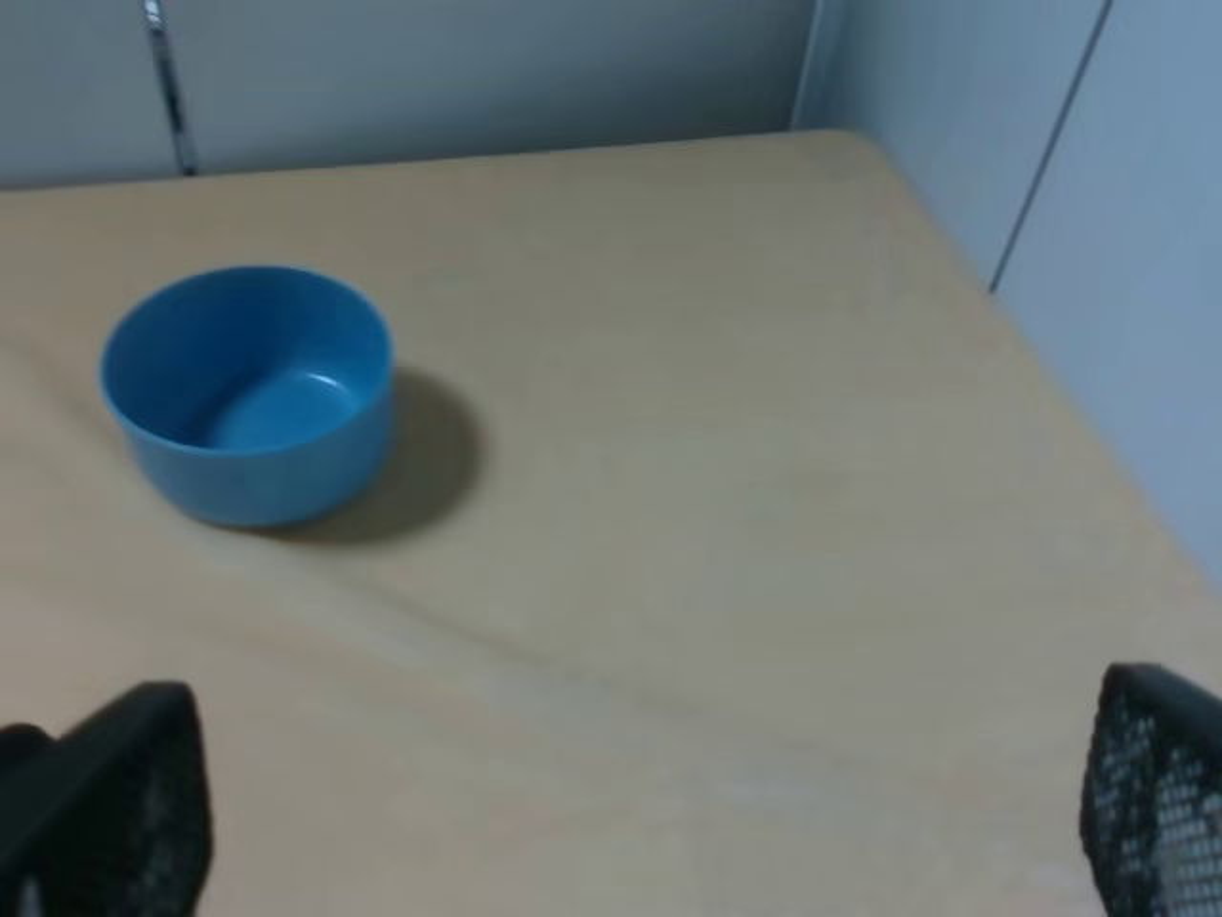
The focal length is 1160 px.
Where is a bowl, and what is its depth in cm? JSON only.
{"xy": [249, 386], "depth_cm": 53.1}
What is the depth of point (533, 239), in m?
0.623
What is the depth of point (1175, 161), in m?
0.481
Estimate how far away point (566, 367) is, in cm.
55.6
